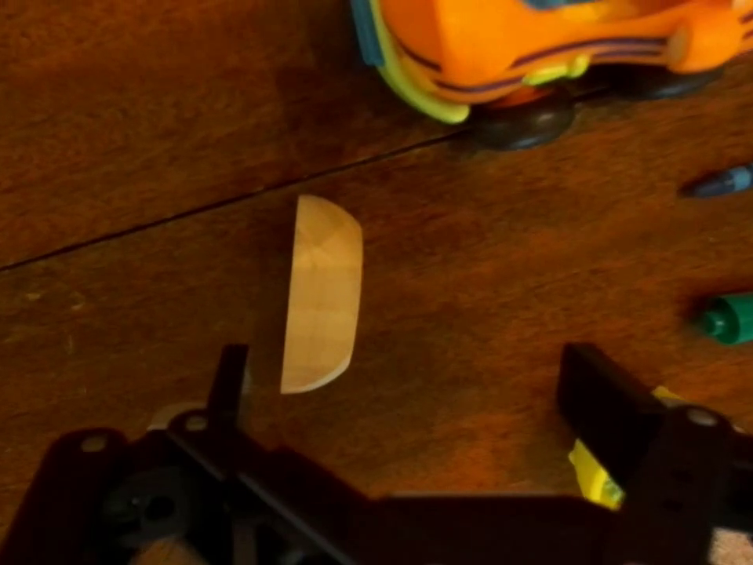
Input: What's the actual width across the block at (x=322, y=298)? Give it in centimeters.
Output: 2.3
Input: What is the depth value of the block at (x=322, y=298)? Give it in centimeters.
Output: 18.2
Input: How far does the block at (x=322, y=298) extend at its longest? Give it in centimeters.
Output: 6.3
